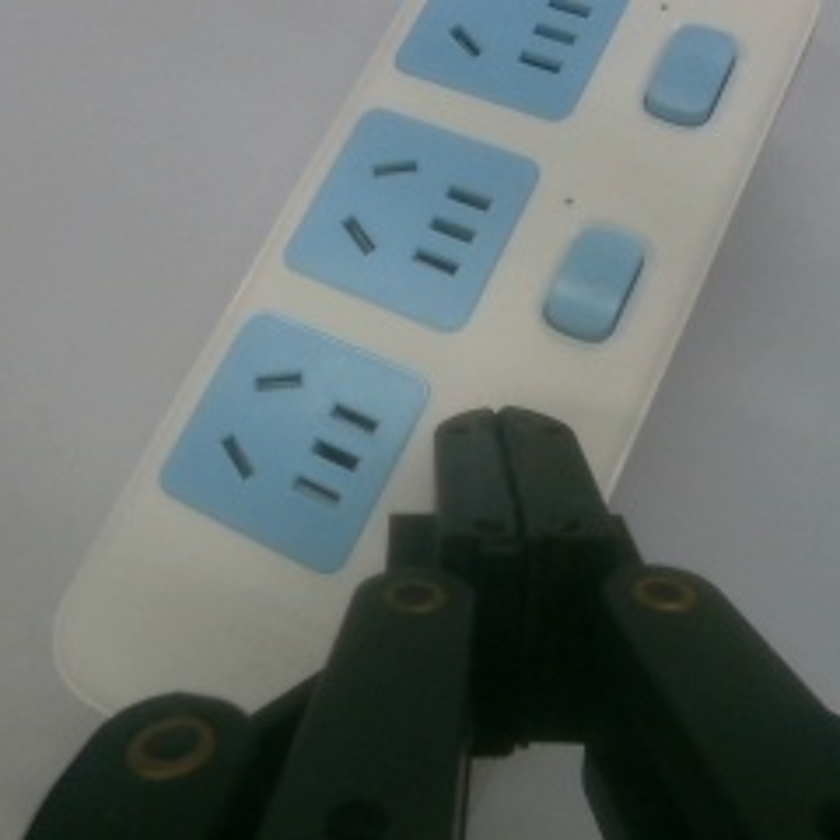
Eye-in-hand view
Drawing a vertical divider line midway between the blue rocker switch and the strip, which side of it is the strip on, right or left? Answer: Left
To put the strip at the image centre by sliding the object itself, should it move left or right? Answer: Right
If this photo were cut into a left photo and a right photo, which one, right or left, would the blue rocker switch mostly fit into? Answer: Right
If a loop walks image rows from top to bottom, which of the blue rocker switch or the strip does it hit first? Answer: The blue rocker switch
